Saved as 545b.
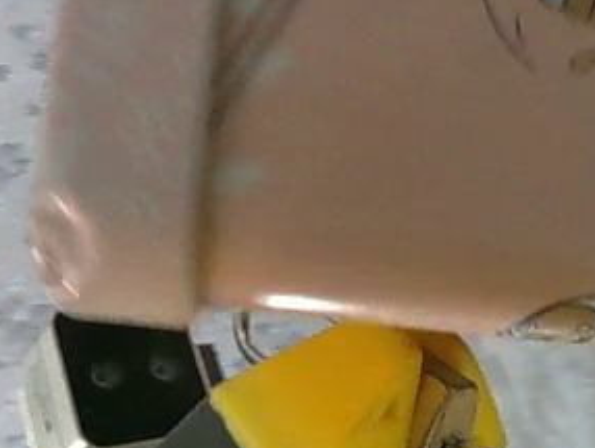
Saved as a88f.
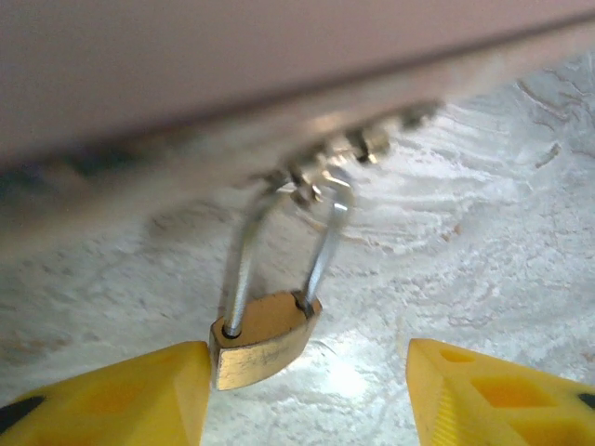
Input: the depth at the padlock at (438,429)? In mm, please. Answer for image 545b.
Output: 150mm
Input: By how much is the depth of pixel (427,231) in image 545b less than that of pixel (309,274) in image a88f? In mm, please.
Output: 31mm
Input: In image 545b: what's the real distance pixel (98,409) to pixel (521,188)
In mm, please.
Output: 150mm
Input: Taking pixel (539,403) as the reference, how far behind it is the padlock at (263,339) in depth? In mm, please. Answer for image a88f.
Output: 33mm
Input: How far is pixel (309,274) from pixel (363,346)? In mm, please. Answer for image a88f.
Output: 36mm
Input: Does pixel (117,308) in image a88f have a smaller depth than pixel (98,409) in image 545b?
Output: yes
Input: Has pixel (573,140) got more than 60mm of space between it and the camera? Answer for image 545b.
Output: yes
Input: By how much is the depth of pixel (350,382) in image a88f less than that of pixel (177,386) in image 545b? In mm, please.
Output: 98mm
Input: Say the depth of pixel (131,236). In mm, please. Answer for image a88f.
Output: 100mm
